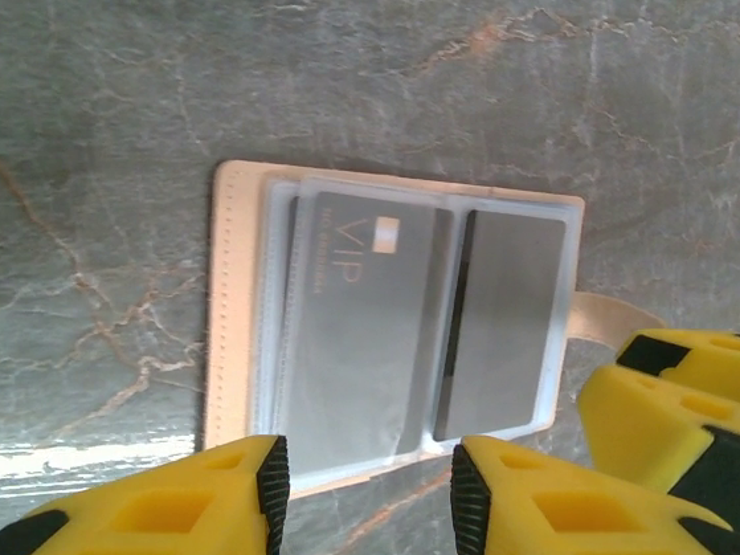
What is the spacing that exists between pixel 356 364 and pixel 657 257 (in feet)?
0.62

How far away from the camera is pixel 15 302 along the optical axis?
0.12 meters

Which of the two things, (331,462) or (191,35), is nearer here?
(191,35)

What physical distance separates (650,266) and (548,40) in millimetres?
135

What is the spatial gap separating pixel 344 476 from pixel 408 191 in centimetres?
9.6

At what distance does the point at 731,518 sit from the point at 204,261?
13.7cm

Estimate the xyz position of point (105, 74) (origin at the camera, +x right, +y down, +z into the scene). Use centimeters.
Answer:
(-6.2, -4.8, 11.9)

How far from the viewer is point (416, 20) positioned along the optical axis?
0.533 ft

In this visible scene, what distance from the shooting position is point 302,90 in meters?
0.15

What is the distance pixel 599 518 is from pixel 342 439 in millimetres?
109

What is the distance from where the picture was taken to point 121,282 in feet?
0.43

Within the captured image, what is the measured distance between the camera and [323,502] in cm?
18.1

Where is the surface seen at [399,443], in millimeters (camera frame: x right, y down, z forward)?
(10, 58, 183)

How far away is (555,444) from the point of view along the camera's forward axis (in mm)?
252

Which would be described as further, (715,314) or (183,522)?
(715,314)

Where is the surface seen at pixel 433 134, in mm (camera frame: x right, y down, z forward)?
(21, -48, 175)

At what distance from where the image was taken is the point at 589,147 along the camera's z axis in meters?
0.22

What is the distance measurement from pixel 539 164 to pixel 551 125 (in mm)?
16

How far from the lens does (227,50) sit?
13.3 centimetres

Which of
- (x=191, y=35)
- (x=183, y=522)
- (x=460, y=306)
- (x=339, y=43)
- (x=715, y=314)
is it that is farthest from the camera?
(x=715, y=314)

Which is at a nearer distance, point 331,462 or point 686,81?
point 331,462

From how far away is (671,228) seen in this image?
27.2 cm

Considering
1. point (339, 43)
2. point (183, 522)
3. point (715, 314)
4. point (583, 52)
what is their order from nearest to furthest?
point (183, 522) → point (339, 43) → point (583, 52) → point (715, 314)
